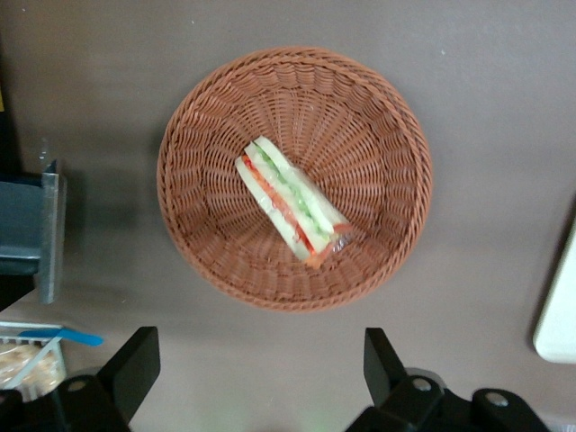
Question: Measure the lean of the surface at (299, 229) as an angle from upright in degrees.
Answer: 47

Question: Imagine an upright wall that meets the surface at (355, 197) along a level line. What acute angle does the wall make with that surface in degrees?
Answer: 83

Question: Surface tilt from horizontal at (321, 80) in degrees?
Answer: 60

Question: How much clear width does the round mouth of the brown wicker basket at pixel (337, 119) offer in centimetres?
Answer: 27.5

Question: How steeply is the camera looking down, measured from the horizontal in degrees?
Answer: 69

